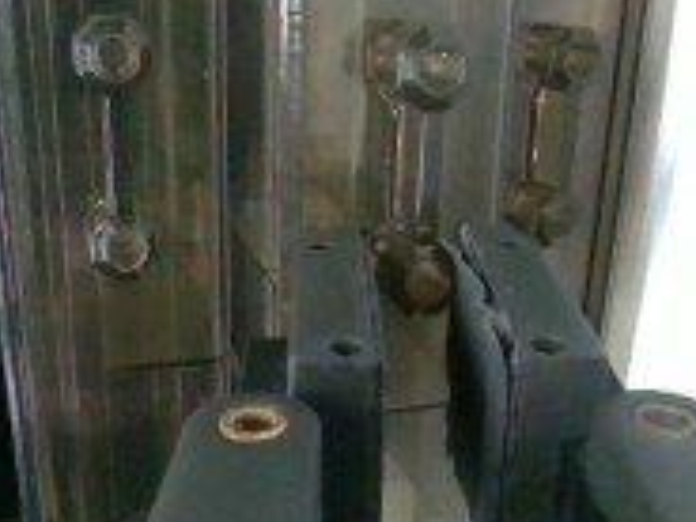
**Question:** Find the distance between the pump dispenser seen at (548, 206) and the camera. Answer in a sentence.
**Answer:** No pump dispenser in view, so I can't say.

